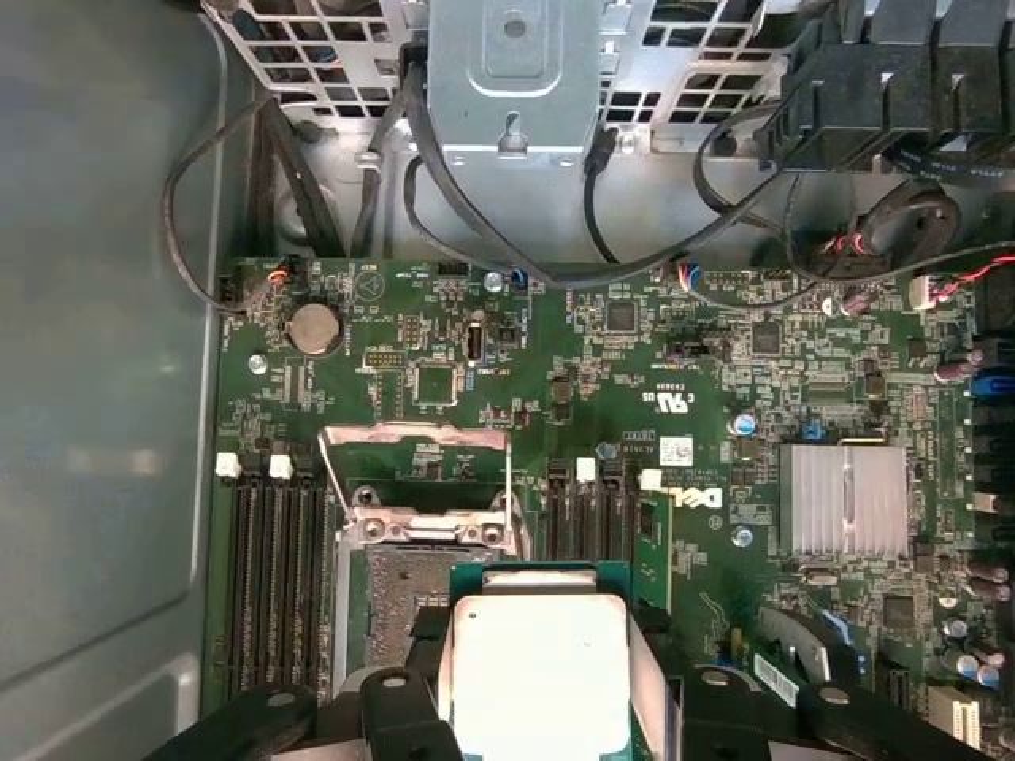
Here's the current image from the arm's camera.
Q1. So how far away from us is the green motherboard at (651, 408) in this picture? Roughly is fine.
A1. 251 mm

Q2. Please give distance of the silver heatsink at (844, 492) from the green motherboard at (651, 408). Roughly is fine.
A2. 79 mm

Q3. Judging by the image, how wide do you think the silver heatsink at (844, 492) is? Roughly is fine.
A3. 46 mm

